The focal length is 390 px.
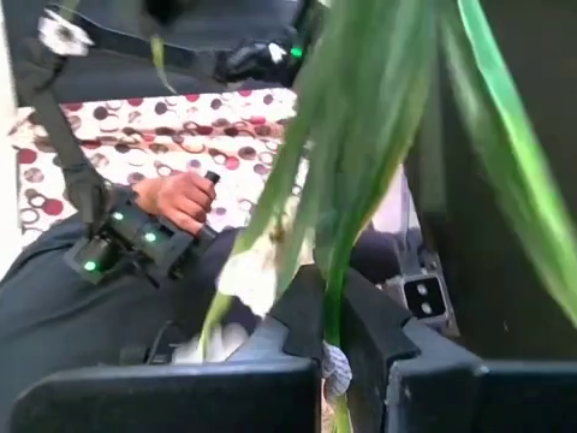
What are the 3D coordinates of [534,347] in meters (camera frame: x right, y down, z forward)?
(0.189, 0.100, 0.292)

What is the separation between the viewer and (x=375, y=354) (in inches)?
2.58

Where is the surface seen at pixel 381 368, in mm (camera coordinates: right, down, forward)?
(15, 25, 63)

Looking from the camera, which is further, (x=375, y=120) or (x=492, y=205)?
(x=492, y=205)

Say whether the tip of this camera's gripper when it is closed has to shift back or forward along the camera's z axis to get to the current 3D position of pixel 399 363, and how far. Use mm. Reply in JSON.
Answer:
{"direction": "back", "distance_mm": 51}

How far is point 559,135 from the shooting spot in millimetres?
257

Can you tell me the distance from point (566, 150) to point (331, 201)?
232 millimetres

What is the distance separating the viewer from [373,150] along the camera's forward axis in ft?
0.332

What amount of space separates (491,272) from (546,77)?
6.19 inches

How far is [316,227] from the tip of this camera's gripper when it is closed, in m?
0.016

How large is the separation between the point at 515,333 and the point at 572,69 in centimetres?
20.0

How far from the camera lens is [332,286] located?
0.090m

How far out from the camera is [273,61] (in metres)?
0.658

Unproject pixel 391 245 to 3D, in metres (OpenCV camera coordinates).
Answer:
(0.110, 0.032, 0.416)

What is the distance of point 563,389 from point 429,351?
0.027 metres

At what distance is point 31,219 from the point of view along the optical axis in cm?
221.6

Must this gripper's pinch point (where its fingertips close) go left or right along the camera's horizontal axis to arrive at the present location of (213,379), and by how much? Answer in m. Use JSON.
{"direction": "left", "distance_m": 0.020}

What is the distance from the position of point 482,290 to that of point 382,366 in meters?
0.318

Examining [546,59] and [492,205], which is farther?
[492,205]

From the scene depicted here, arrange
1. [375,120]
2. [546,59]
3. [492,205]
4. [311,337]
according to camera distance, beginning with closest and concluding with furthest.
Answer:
[311,337]
[375,120]
[546,59]
[492,205]

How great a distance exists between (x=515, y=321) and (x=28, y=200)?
2.546 meters

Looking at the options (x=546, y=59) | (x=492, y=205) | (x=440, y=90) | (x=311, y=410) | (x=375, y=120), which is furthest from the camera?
(x=440, y=90)

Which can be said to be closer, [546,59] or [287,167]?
[287,167]

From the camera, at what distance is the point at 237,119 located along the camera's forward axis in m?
2.069

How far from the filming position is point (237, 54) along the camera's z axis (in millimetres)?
644

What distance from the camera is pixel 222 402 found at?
0.117 feet

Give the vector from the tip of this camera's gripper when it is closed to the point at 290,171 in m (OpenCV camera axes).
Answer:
(-0.013, -0.031, 0.003)
